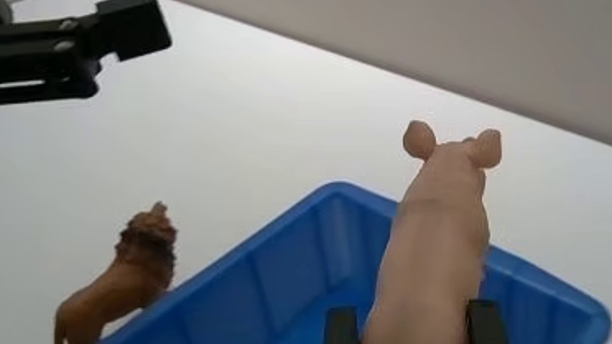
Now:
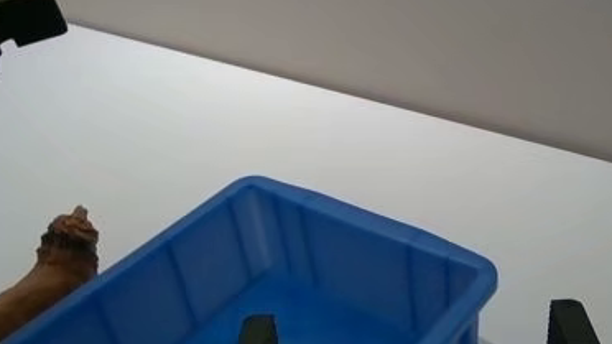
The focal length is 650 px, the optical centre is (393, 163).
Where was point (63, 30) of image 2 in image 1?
[167, 43]
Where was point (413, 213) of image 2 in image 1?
[501, 224]
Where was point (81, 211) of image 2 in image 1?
[160, 208]
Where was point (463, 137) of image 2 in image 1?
[553, 141]
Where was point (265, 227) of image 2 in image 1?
[349, 236]
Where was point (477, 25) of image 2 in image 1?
[579, 23]
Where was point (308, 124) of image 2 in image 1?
[388, 116]
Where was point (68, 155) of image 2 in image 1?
[143, 134]
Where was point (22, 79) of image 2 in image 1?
hidden
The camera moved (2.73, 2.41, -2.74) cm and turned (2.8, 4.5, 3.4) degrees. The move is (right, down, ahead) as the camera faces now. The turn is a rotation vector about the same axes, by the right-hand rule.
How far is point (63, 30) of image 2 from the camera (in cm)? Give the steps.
Same point in image 1: (167, 43)
Lens distortion: small
Without the rotation = (167, 43) rotated by (-2.8, -4.5, -3.4) degrees = (104, 88)
Shift in y = 88 - 30 = 58 px
Pixels from centre = 88 - 163 = -75 px
Depth = (focal length · move down - pixels from centre · move ahead) / shift = (650 · 2.41 - (-75) · (-2.74)) / 58 = (1566.5 - 205.5) / 58 = 1361 / 58 = 23.5 cm
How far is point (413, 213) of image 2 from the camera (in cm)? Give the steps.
Same point in image 1: (501, 224)
Lens distortion: small
Without the rotation = (501, 224) rotated by (-2.8, -4.5, -3.4) degrees = (454, 250)
Shift in x = 454 - 413 = 41 px
Pixels from centre = 454 - 393 = 61 px
Depth = (focal length · move right - pixels from centre · move ahead) / shift = (650 · 2.73 - 61 · (-2.74)) / 41 = (1774.5 - (-167.14)) / 41 = 1941.64 / 41 = 47.4 cm
